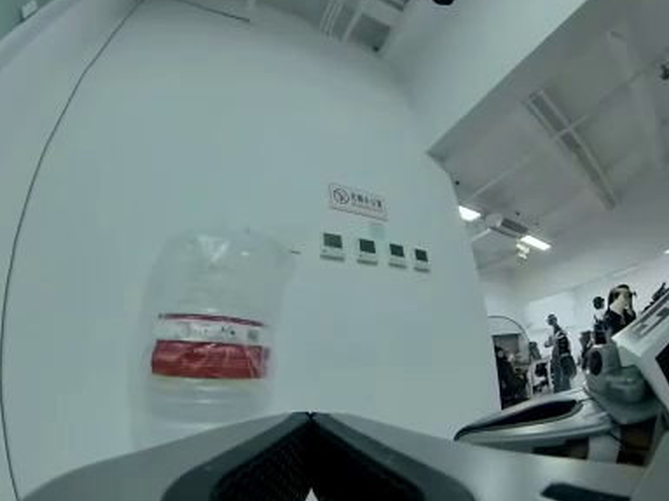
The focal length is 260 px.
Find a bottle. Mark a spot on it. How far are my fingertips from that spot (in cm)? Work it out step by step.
Where the fingertips would meet: at (338, 403), depth ≈ 11.0 cm
Bottle: at (210, 344), depth ≈ 40.3 cm
Ahead = object depth − fingertip depth = 40.3 − 11.0 = 29.3 cm
Right of the fingertips ≈ -18.6 cm
Down from the fingertips ≈ 4.8 cm
Distance = √(ahead² + right² + down²) = √(29.3² + (-18.6)² + 4.8²) = 35.0 cm
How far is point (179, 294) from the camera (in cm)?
41.7
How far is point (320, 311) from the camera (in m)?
0.809
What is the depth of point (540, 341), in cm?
529.7
